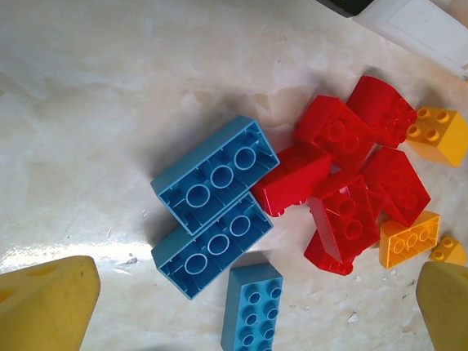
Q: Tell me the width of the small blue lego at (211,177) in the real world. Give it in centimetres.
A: 3.5 centimetres
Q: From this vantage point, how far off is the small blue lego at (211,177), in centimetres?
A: 16.8 centimetres
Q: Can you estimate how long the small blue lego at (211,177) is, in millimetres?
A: 63 millimetres
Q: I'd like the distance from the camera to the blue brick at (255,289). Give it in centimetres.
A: 20.4 centimetres
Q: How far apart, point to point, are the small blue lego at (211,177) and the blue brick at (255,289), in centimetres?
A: 8.5 centimetres
